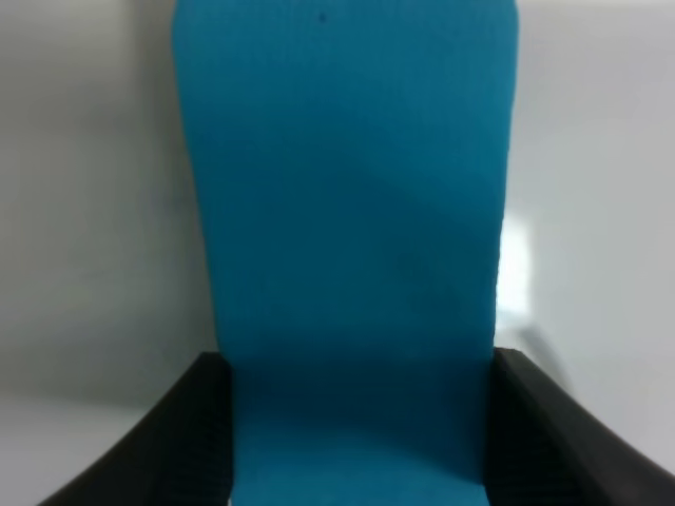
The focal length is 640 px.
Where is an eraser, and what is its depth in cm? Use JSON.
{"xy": [346, 242], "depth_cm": 10.2}
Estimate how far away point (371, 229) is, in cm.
10.2
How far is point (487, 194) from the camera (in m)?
0.101
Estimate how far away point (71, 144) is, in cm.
12.1
